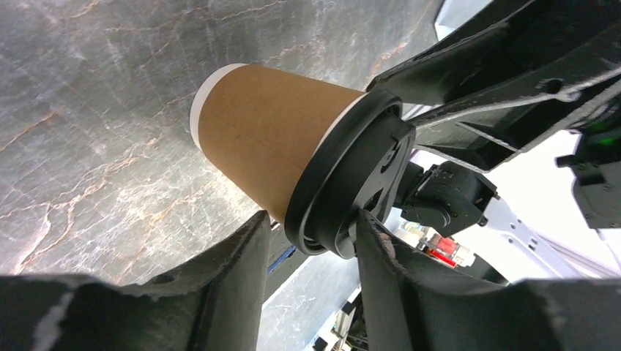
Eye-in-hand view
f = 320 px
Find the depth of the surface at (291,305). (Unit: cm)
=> 46.2 cm
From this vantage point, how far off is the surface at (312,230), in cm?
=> 13.2 cm
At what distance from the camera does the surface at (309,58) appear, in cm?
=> 23.5 cm
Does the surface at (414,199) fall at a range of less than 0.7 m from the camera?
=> yes
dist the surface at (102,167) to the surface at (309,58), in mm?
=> 154 mm
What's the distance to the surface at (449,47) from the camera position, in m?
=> 0.183 m
